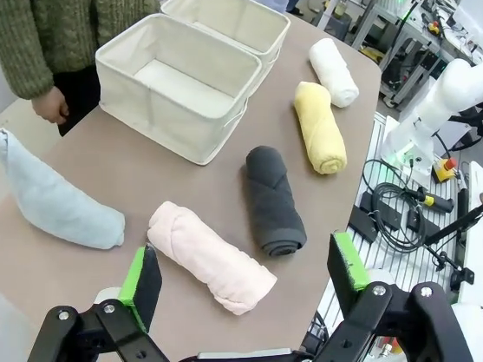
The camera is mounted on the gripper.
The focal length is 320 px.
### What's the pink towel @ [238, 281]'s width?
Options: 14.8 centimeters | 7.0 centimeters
7.0 centimeters

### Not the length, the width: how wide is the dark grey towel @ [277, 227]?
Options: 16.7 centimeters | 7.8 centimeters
7.8 centimeters

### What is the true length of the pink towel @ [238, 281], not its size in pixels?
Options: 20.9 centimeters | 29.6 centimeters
20.9 centimeters

